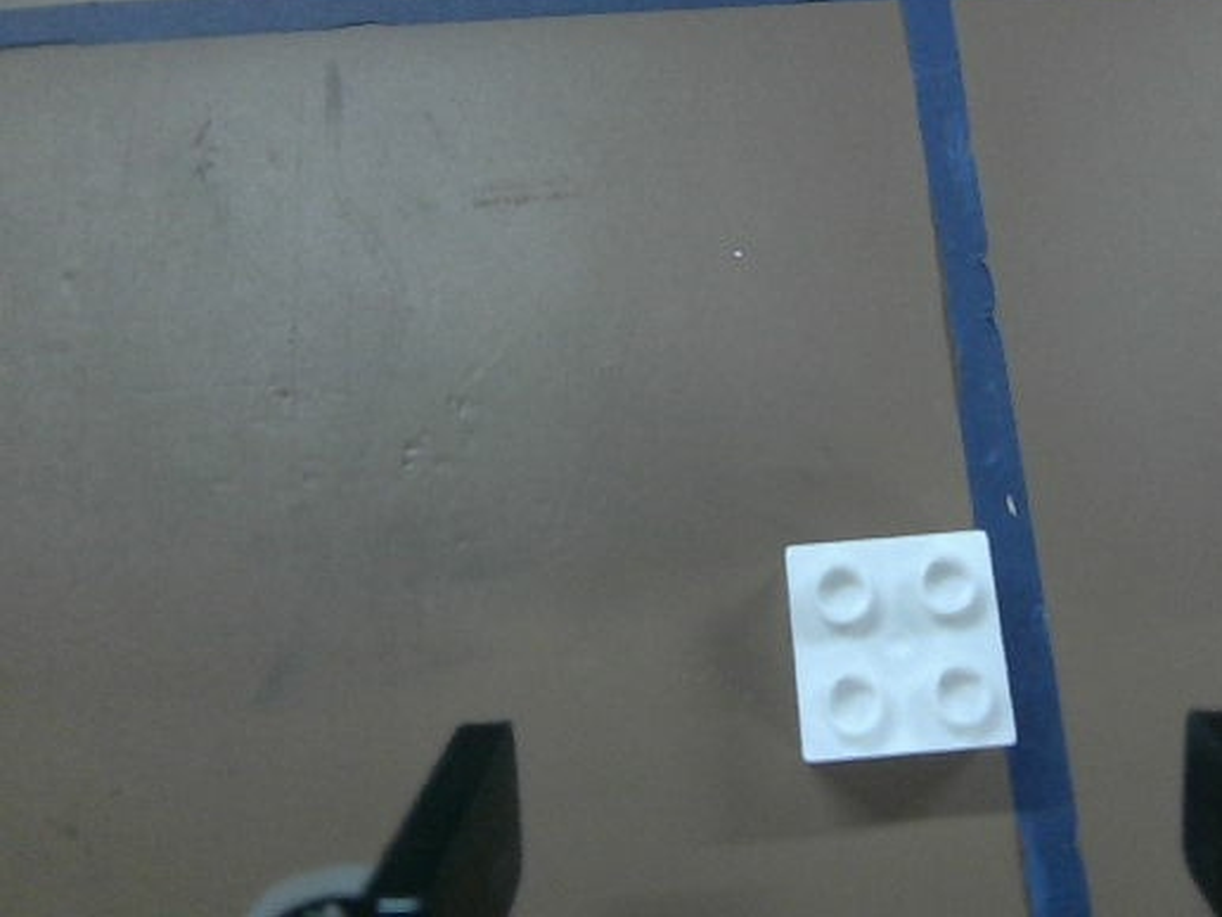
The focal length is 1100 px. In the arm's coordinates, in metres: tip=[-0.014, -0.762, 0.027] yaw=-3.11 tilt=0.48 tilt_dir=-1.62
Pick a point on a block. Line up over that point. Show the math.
Block: pixel (891, 614)
Spot straight below the gripper: (842, 745)
Offset right in the picture: about 0.009 m
Offset up in the picture: about 0.019 m
Picture right, in the arm's axes = (cos(yaw), sin(yaw)) = (cos(-3.11), sin(-3.11)) = (-1.000, -0.032)
Picture up, in the arm's axes = (-sin(yaw), cos(yaw)) = (0.032, -1.000)
Move = offset right * picture right + offset up * picture up = 0.009 * (-1.000, -0.032) + 0.019 * (0.032, -1.000) = (-0.008, -0.019) m
New position = tip + move = (-0.014, -0.762) + (-0.008, -0.019) = (-0.022, -0.781) m
Distance to move = sqrt((-0.008)^2 + (-0.019)^2) = 0.021 m
Lined up before the move (within 0.02 m)? 0.021 >= 0.02, so no
